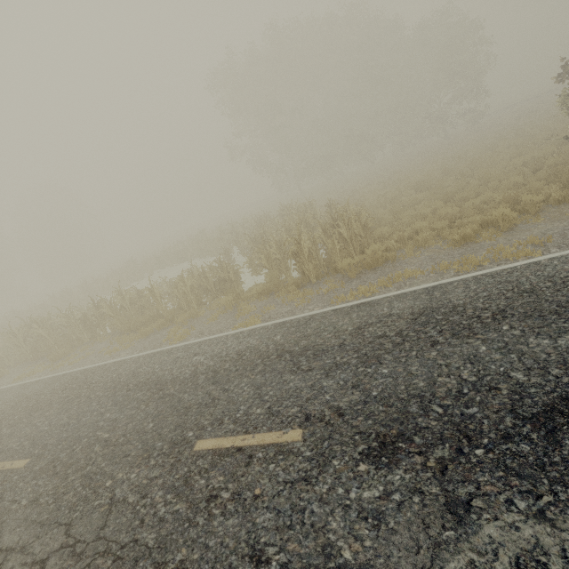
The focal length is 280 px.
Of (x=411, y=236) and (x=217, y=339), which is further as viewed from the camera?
(x=411, y=236)

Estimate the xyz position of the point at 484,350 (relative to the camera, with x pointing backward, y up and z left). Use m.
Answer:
(-4.04, -0.94, -2.84)

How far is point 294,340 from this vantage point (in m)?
6.20

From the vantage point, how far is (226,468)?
3850mm

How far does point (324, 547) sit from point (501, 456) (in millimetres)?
1936

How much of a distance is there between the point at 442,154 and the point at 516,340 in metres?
24.5

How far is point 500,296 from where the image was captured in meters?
5.04

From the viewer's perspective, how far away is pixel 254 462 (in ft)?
12.3

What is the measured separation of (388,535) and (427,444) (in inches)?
39.2

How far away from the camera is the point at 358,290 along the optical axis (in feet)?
24.4

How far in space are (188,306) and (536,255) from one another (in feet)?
36.2

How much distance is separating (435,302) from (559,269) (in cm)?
214

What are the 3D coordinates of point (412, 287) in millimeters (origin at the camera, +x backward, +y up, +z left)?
(-6551, -72, -2958)

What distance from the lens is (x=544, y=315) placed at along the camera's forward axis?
167 inches

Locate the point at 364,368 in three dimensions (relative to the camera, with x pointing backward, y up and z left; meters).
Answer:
(-4.59, -1.36, -1.30)

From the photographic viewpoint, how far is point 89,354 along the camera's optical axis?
443 inches

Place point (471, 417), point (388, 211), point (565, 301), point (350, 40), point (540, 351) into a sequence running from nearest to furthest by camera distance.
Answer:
point (471, 417) < point (540, 351) < point (565, 301) < point (388, 211) < point (350, 40)

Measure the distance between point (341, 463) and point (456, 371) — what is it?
6.56 feet

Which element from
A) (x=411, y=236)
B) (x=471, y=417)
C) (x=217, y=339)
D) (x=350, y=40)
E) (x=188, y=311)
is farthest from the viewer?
(x=350, y=40)

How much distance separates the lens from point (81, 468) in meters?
4.93

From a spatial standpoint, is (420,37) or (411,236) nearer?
(411,236)

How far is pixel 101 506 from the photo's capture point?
13.3 feet
